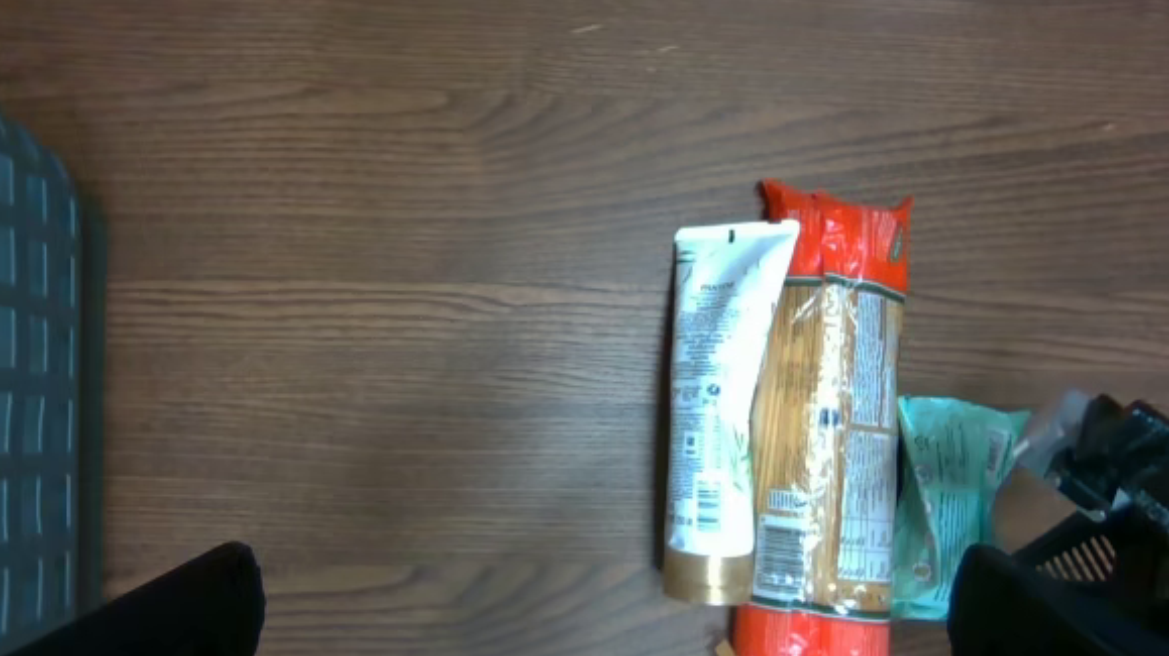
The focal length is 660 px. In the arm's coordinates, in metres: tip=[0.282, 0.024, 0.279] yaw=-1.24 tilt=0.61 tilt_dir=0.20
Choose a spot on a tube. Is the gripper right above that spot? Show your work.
Tube: pixel (733, 257)
Going straight down, the gripper lands at: (547, 482)
Offset right in the picture ~ 0.103 m
Offset up in the picture ~ 0.127 m
Picture right, in the arm's axes = (cos(yaw), sin(yaw)) = (cos(-1.24), sin(-1.24)) = (0.325, -0.946)
Picture up, in the arm's axes = (-sin(yaw), cos(yaw)) = (0.946, 0.325)
Move = offset right * picture right + offset up * picture up = 0.103 * (0.325, -0.946) + 0.127 * (0.946, 0.325) = (0.154, -0.056) m
Target = tip + move = (0.282, 0.024) + (0.154, -0.056) = (0.436, -0.032) m
Distance to move = sqrt(0.154**2 + (-0.056)**2) = 0.164 m
Lined up (within 0.02 m)? 0.164 >= 0.02, so no
